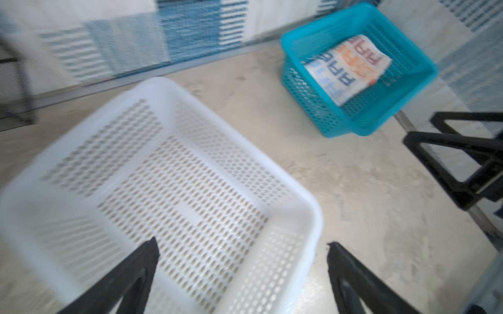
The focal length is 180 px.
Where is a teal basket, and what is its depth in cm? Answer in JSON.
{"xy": [336, 116], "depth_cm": 33.9}
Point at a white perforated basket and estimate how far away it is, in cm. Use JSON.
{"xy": [152, 170], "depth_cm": 34.3}
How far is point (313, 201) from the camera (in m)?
0.268
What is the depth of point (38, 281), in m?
0.260
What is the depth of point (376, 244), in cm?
36.8
